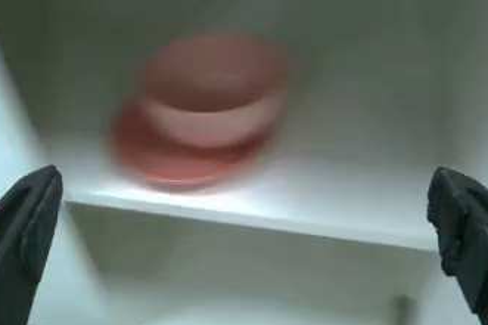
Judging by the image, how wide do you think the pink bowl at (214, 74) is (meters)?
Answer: The pink bowl at (214, 74): about 0.128 m.
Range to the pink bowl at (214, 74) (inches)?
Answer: About 19.1 in from the camera.
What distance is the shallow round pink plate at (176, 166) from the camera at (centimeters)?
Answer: Approximately 44.4 cm.
